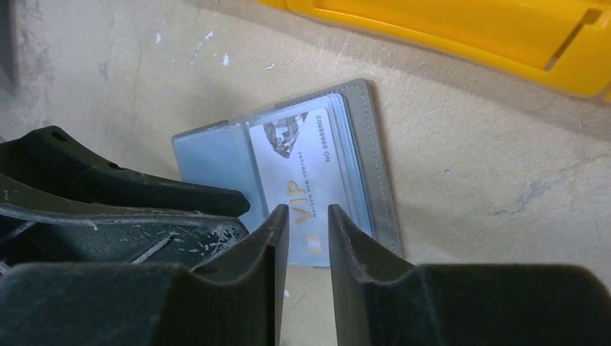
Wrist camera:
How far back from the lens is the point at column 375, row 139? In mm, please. The point at column 375, row 139 sits about 159 mm away.
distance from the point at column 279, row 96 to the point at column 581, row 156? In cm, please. Approximately 14.8 cm.
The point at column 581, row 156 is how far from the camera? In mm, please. It's roughly 122 mm from the lens.
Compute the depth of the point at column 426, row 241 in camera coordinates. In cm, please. Somewhere near 16.1 cm.
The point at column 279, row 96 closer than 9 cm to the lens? No
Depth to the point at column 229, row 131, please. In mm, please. Roughly 199 mm from the viewpoint.
